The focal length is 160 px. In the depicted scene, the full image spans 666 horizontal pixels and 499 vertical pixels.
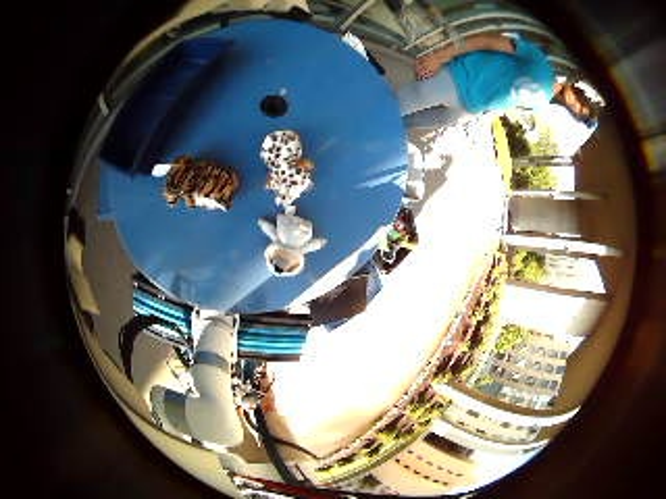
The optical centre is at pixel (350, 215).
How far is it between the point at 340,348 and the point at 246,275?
177.1cm

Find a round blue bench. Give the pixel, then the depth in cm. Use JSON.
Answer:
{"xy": [344, 115], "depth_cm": 43.2}

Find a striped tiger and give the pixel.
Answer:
[198,181]

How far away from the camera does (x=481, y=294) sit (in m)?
4.389

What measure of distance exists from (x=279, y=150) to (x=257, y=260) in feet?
0.833

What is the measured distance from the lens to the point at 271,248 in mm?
318

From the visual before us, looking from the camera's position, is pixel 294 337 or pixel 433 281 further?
pixel 433 281

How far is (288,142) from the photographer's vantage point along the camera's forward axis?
0.933 feet

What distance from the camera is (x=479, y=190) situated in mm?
4068

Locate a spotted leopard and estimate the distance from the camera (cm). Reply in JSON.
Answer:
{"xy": [284, 161], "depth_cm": 28.8}

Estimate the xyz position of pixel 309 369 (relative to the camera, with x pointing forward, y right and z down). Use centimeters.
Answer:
(135.9, -42.4, 152.4)

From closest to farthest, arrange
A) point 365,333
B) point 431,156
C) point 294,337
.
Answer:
point 294,337, point 365,333, point 431,156

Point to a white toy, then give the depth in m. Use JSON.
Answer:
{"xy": [290, 238], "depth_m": 0.322}

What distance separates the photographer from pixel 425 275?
252.9cm

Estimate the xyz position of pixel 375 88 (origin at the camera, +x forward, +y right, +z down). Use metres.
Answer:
(0.493, 0.115, -0.583)

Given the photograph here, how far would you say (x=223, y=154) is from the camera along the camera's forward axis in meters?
0.275

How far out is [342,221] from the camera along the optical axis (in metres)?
0.460

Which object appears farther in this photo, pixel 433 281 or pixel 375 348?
pixel 433 281

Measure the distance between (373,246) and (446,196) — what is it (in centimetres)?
324.5

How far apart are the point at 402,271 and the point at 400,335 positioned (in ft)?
3.745

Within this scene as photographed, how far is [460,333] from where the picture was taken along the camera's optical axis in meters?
3.585
